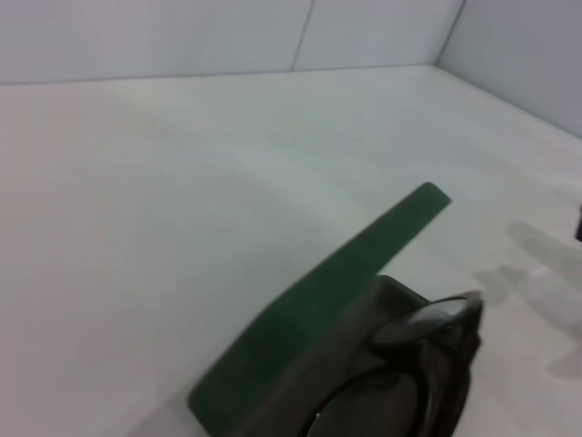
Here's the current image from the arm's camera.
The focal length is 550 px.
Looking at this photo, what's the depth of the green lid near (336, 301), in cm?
17.9 centimetres
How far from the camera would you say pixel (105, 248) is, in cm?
28.8 centimetres
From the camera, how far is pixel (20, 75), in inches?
15.6 inches
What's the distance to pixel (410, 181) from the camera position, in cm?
48.6 centimetres
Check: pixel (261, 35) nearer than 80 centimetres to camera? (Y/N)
Y
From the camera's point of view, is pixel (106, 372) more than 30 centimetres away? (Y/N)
N
